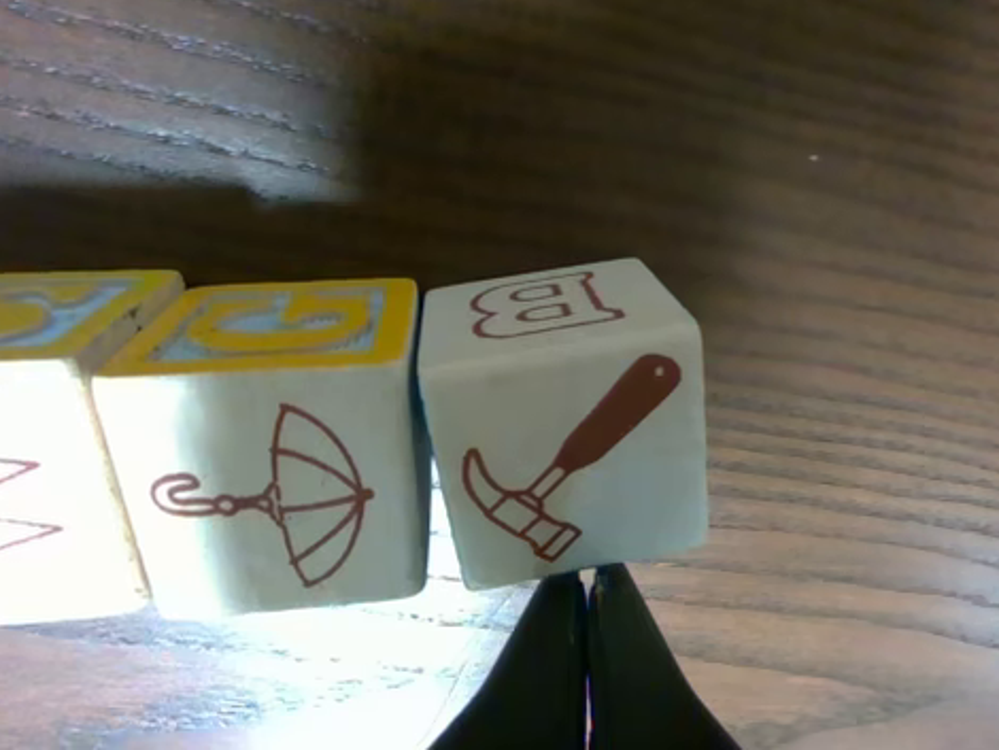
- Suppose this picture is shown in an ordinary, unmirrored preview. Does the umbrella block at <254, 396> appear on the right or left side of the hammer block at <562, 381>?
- Left
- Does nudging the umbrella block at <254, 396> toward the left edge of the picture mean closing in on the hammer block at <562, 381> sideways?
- No
